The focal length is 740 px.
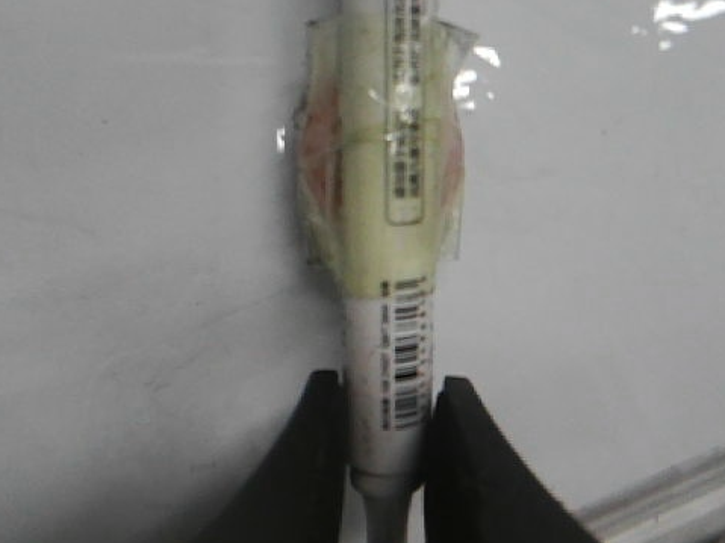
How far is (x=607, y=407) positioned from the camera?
0.538 ft

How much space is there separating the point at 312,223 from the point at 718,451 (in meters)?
0.120

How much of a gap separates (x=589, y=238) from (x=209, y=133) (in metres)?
0.079

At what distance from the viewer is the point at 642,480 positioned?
6.75 inches

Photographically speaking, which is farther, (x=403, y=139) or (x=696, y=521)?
(x=696, y=521)

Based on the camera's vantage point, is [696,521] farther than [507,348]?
Yes

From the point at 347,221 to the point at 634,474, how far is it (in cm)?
10.5

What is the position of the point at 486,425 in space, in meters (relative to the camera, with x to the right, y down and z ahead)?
(0.016, 0.020, 0.098)

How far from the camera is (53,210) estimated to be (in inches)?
5.13

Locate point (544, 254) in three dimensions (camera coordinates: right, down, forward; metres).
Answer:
(0.037, -0.003, 0.151)

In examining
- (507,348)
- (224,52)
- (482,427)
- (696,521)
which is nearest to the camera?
(482,427)

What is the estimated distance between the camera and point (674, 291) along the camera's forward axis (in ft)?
0.527

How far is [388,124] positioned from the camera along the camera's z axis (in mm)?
102

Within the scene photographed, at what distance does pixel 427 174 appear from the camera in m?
0.104

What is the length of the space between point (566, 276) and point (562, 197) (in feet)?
0.055

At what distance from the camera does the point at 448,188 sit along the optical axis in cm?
10.8

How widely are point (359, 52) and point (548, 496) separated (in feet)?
0.200

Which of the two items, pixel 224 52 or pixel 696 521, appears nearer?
pixel 224 52

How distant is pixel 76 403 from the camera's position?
0.139 metres

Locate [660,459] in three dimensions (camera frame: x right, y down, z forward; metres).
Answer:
(0.068, 0.042, 0.171)

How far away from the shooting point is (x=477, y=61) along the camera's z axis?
138mm

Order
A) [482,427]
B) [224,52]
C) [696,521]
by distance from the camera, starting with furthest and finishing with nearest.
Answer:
[696,521], [224,52], [482,427]
